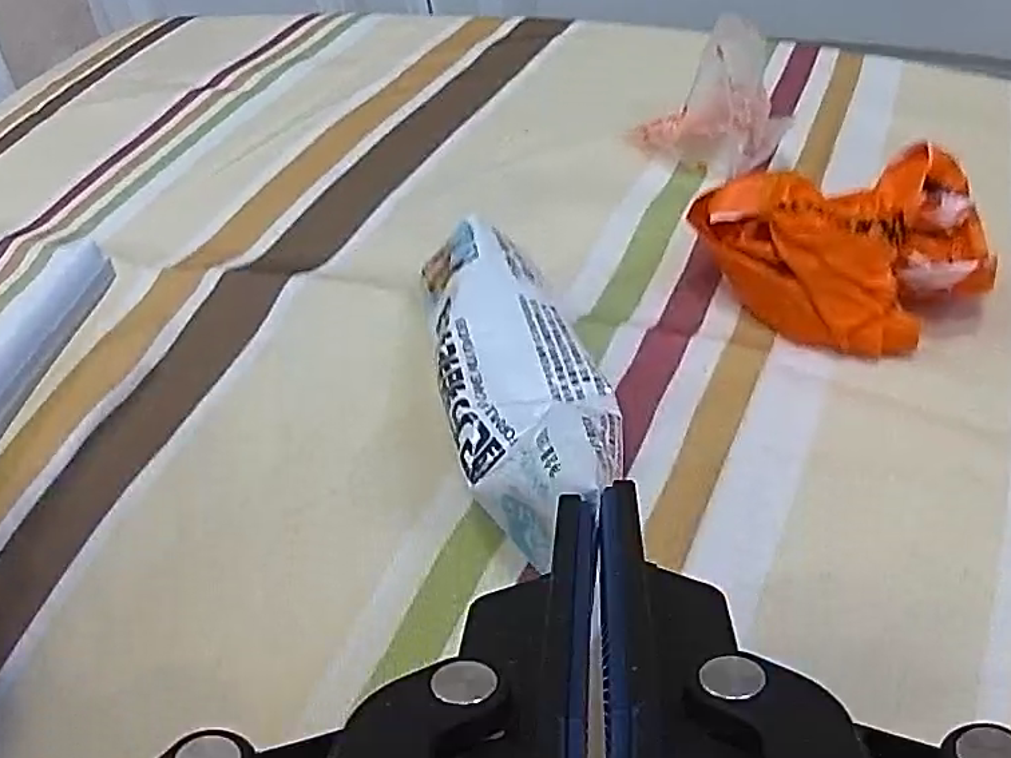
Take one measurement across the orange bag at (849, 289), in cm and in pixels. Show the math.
True size ≈ 4.2 cm
Endpoints: (833, 195), (862, 356)
Size in pixels = √((862 - 833)² + (356 - 195)²) = 164 px
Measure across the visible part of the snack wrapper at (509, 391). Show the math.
True size ≈ 3.2 cm
Endpoints: (449, 430), (581, 346)
Size in pixels = √((581 - 449)² + (430 - 346)²) = 156 px
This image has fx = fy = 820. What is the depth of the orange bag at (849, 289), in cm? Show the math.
Distance from the camera = focal length · true size / size in pixels = 820 · 4.2 / 164 = 21.0 cm
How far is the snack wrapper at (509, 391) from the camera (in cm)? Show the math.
Distance from the camera = focal length · true size / size in pixels = 820 · 3.2 / 156 = 16.8 cm
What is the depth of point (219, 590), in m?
0.17
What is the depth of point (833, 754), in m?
0.07
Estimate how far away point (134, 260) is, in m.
0.29
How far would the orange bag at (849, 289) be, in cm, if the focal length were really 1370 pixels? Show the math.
Distance from the camera = focal length · true size / size in pixels = 1370 · 4.2 / 164 = 35.1 cm
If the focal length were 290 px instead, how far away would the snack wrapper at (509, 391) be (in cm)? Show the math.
Distance from the camera = focal length · true size / size in pixels = 290 · 3.2 / 156 = 5.9 cm
